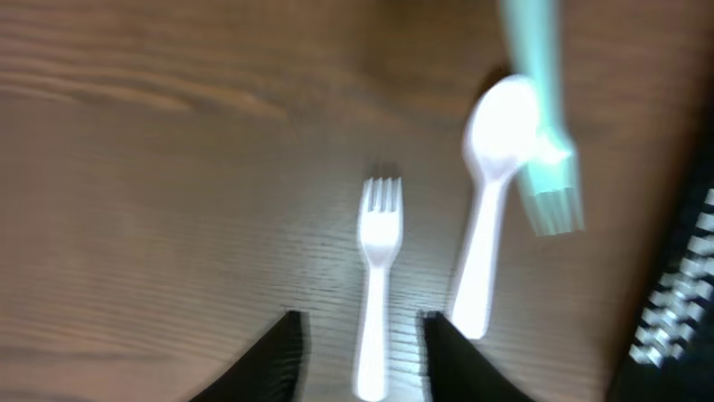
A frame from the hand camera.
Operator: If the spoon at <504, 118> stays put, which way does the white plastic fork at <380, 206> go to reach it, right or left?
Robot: right
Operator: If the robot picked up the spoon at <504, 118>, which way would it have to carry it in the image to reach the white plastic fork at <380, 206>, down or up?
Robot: down
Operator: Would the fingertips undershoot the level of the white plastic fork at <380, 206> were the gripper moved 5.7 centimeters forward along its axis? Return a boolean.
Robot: true
